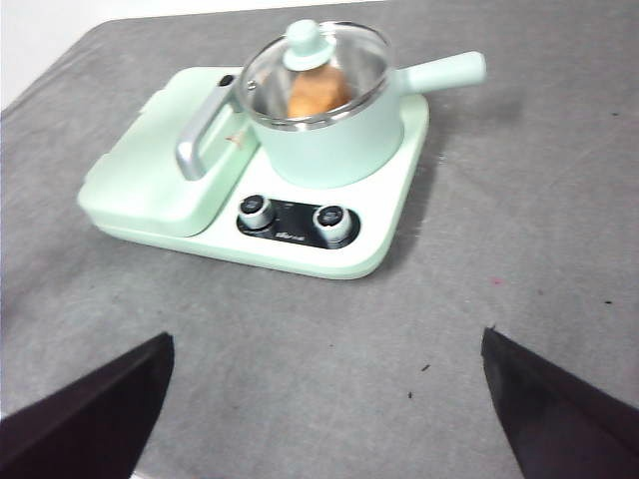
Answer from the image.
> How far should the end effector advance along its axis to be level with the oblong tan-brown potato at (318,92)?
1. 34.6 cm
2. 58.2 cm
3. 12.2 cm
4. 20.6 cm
1
